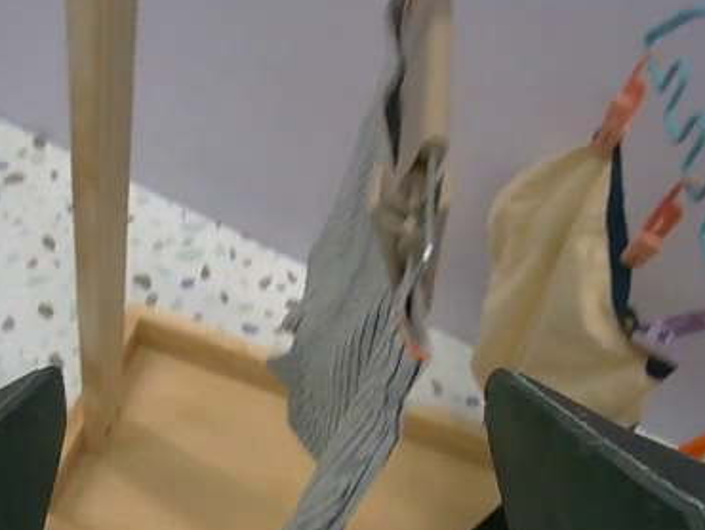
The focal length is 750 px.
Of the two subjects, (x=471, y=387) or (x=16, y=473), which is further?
(x=471, y=387)

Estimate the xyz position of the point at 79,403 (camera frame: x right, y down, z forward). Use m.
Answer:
(-0.238, 0.120, 0.628)

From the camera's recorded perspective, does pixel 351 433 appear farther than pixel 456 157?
No

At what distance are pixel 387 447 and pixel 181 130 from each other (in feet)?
1.967

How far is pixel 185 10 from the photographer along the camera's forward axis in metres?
0.706

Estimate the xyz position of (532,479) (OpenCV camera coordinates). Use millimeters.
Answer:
(29, 35, 123)

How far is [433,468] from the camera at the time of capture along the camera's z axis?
2.430ft

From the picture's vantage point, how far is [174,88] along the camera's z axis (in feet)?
2.536

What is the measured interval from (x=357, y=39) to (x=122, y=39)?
12.81 inches

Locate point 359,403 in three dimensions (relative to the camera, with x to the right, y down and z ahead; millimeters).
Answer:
(2, 61, 331)

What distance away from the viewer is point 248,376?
2.429 feet

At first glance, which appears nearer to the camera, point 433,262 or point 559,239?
point 433,262

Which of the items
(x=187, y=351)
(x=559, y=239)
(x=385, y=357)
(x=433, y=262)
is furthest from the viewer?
(x=187, y=351)

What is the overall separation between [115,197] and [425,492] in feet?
1.423

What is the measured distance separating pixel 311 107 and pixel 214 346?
0.815 feet

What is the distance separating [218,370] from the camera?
74.4 centimetres

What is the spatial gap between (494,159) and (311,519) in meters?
0.423

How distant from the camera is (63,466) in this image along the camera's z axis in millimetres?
615

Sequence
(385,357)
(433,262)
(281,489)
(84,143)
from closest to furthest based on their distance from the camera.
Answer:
1. (433,262)
2. (385,357)
3. (84,143)
4. (281,489)

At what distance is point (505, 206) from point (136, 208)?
435 mm

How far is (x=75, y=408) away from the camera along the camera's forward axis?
631 millimetres

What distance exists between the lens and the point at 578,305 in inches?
20.84

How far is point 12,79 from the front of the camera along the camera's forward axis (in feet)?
2.794
